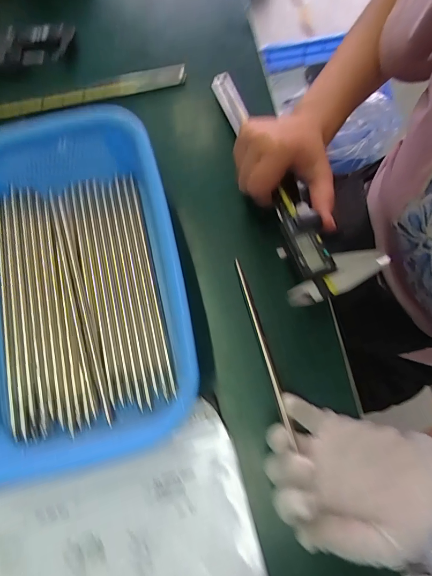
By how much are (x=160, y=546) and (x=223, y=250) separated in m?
0.261

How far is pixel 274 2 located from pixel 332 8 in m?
0.349

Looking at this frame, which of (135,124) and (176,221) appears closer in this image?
(135,124)

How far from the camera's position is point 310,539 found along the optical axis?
21.3 centimetres

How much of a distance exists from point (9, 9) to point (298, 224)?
477 mm

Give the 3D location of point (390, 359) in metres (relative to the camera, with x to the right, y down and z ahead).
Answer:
(0.228, 0.093, 0.434)

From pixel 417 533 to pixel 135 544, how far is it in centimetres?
20.7

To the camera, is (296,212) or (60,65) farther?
(60,65)

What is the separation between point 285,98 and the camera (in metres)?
0.799

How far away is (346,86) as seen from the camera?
1.046ft

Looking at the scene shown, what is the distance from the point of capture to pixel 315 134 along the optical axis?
0.998 feet

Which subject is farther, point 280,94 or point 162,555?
point 280,94

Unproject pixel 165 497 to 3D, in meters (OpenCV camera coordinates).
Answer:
(-0.041, 0.171, 0.272)

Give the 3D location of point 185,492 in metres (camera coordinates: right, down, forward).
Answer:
(-0.025, 0.166, 0.269)

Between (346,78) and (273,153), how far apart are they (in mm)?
128

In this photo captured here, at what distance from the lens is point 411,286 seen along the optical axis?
1.030 ft

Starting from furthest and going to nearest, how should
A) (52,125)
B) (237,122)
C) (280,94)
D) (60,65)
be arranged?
(280,94), (60,65), (237,122), (52,125)

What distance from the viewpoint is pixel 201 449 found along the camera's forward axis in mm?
278

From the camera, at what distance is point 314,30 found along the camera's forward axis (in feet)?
5.056

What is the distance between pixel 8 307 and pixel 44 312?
0.033 metres

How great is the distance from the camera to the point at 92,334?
1.067 feet

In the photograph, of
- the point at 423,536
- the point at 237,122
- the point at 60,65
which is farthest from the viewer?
the point at 60,65

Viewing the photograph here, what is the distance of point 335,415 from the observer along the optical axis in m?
0.273
